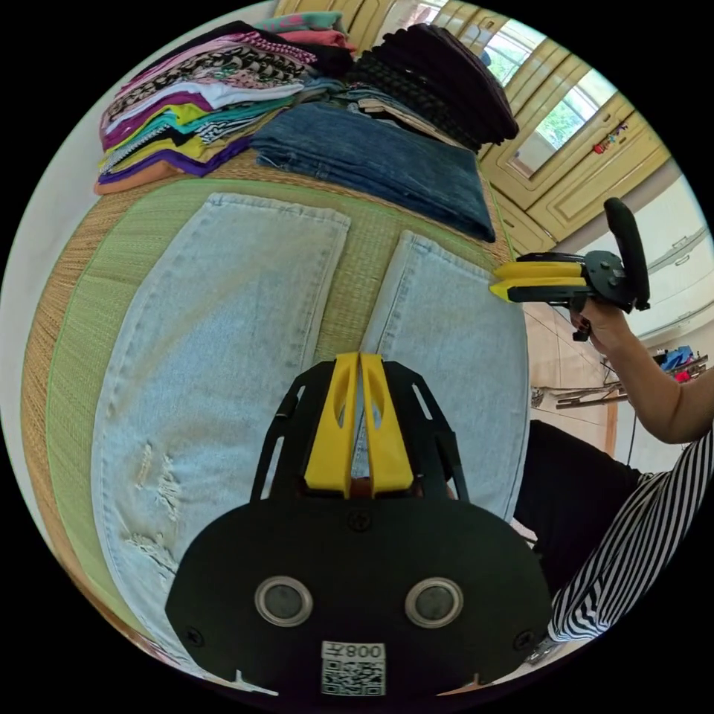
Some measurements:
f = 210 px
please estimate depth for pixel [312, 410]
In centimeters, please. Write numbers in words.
Nine centimetres.
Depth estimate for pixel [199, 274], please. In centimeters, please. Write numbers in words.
Eighteen centimetres.
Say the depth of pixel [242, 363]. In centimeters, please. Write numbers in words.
Seventeen centimetres.
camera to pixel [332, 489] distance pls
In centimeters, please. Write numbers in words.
Six centimetres.
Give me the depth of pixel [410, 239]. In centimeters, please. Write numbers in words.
Twenty-four centimetres.
